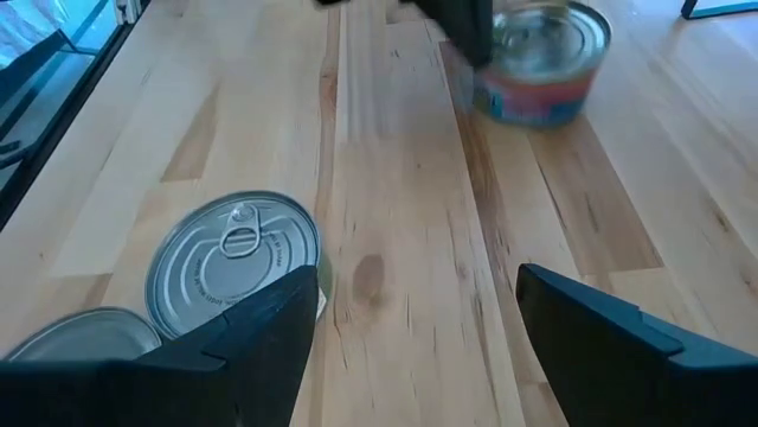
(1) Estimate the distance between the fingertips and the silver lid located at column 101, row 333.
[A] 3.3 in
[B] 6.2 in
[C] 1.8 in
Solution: B
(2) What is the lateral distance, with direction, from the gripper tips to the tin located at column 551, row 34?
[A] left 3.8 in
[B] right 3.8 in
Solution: B
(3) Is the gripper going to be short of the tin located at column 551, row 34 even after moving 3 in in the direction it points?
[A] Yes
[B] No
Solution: A
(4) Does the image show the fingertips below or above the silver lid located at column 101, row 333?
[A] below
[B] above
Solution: B
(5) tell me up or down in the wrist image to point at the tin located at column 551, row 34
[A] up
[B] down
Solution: A
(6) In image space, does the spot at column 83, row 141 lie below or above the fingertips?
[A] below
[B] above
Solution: B
